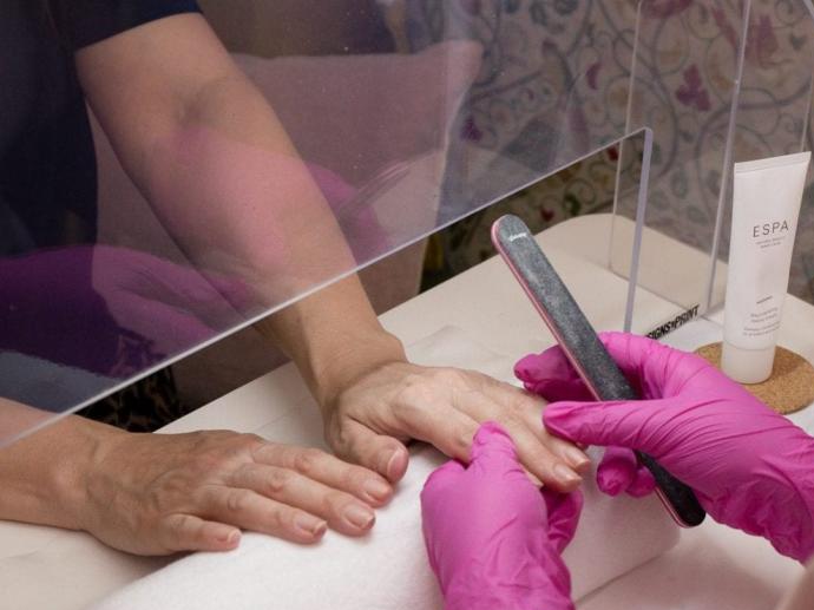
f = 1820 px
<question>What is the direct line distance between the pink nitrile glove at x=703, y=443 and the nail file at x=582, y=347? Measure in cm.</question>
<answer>roughly 8.2 cm</answer>
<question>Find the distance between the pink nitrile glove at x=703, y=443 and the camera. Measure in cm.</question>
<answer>roughly 95.1 cm</answer>
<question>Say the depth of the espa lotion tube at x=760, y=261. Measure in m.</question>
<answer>roughly 1.080 m</answer>
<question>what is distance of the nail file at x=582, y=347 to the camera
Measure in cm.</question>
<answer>roughly 96.5 cm</answer>
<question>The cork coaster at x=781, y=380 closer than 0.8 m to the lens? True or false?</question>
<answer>false</answer>
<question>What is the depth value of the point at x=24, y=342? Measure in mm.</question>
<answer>roughly 819 mm</answer>
